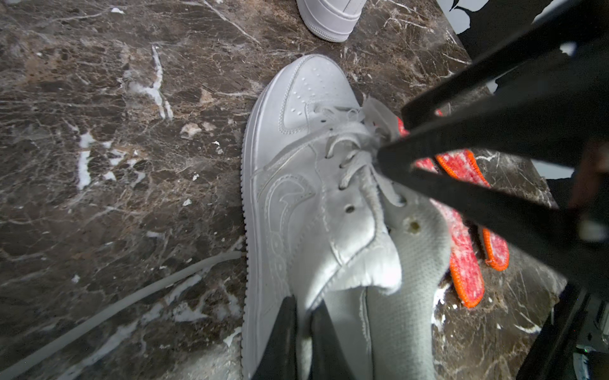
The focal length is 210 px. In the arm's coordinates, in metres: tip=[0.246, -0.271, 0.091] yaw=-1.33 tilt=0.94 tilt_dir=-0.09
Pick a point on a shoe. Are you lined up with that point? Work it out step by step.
Shoe: pixel (330, 17)
Where the gripper would land if lowered vertically: (256, 295)
Offset right in the picture ≈ 0.061 m
Offset up in the picture ≈ 0.287 m
Picture right, in the arm's axes = (cos(yaw), sin(yaw)) = (cos(-1.33), sin(-1.33)) = (0.238, -0.971)
Picture up, in the arm's axes = (-sin(yaw), cos(yaw)) = (0.971, 0.238)
Move = offset right × picture right + offset up × picture up = 0.061 × (0.238, -0.971) + 0.287 × (0.971, 0.238) = (0.293, 0.009) m
New position = tip + move = (0.246, -0.271) + (0.293, 0.009) = (0.539, -0.262) m
Distance to move = √(0.293² + 0.009²) = 0.293 m
Lined up (within 0.02 m)? 0.293 ≥ 0.02, so no
